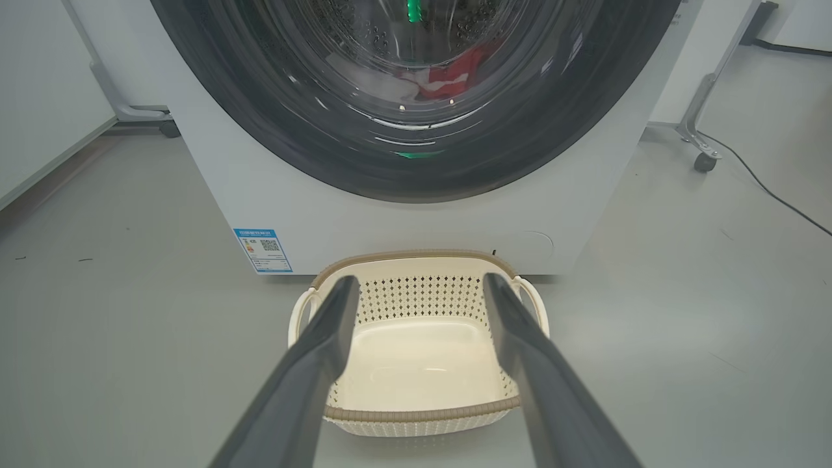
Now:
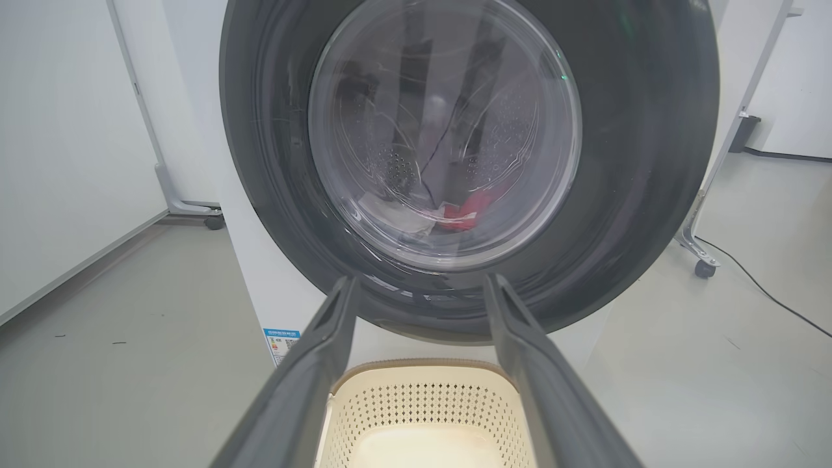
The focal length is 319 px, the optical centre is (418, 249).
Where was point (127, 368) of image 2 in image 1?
[97, 284]
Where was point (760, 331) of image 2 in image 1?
[755, 223]
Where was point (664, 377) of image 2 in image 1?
[657, 267]
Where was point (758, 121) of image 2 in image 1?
[774, 8]
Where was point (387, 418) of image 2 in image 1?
[377, 313]
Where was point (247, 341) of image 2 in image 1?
[223, 250]
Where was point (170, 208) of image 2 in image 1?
[118, 114]
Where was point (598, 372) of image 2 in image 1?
[591, 264]
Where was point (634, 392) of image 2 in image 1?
[626, 281]
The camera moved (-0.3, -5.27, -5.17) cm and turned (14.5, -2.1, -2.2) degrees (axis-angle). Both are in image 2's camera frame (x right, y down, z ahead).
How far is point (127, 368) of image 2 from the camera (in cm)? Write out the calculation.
Match in image 1: (97, 284)
Lens distortion: too large to triangulate
Estimated depth ≈ 61.6 cm
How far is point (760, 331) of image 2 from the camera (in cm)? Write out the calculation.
Match in image 1: (755, 223)
Lens distortion: too large to triangulate
Estimated depth ≈ 75.6 cm
